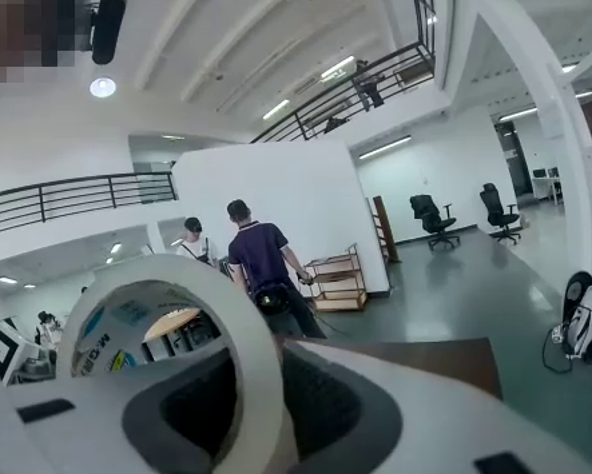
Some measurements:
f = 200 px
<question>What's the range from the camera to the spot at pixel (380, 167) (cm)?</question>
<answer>That's 505.6 cm.</answer>
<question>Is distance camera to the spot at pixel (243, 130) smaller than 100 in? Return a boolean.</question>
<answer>false</answer>
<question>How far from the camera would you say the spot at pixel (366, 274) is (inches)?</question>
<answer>Looks like 107.3 in.</answer>
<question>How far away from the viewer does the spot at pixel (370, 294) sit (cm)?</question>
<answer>About 274.2 cm.</answer>
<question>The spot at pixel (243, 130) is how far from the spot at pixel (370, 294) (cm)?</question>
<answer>approx 777.9 cm</answer>
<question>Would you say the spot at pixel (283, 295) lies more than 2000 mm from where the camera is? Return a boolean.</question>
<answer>false</answer>
